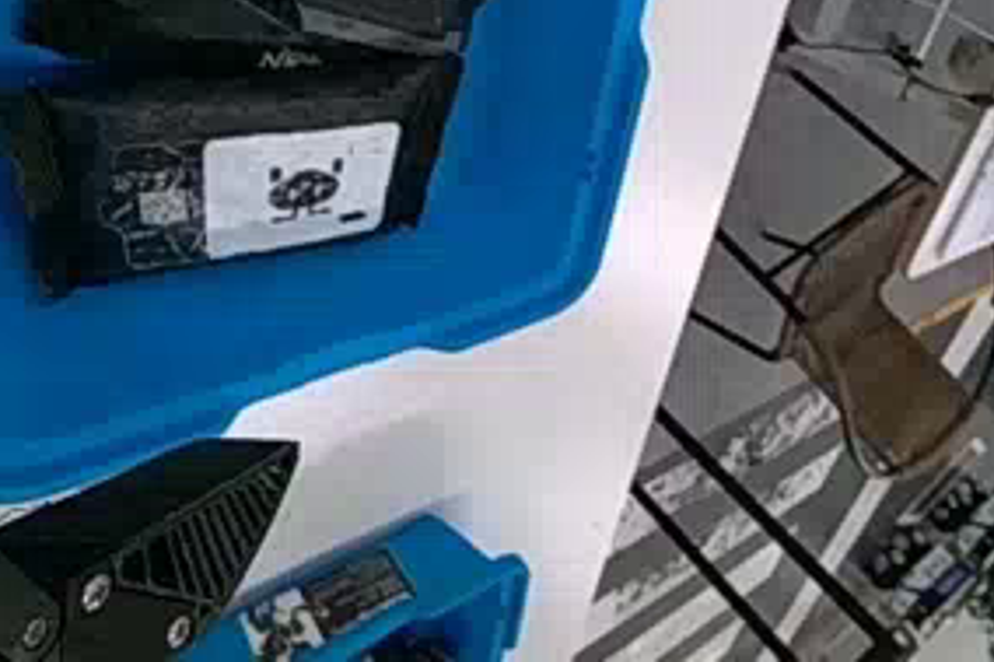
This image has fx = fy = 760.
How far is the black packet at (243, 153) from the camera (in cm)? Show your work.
True size ≈ 14.1 cm
Edges: (22, 197), (445, 113)
Size in the image = √((445 − 22)² + (197 − 113)²) = 431 px
Depth = focal length × true size / size in the image = 760 × 14.1 / 431 = 24.9 cm
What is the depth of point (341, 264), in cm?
31.4
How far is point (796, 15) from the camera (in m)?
1.766
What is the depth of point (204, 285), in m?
0.289
